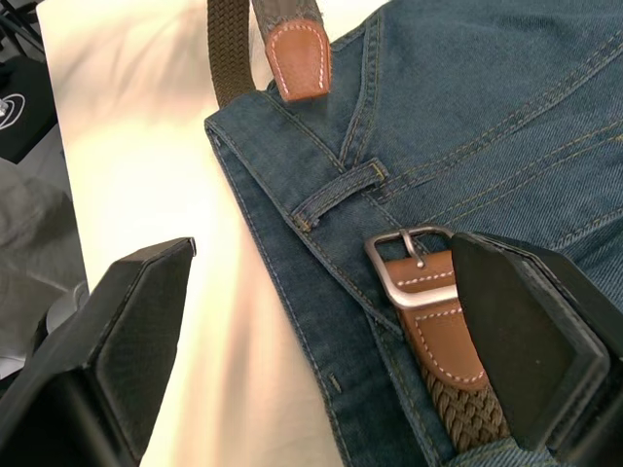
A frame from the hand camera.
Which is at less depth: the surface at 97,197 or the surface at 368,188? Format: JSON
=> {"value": "surface at 368,188"}
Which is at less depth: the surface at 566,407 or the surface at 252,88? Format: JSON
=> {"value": "surface at 566,407"}
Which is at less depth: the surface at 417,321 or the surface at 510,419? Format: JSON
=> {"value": "surface at 510,419"}
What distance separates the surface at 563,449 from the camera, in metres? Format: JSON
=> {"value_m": 0.063}
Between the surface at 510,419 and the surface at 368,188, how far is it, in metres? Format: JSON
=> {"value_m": 0.136}
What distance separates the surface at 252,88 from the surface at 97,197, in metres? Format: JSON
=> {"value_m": 0.147}
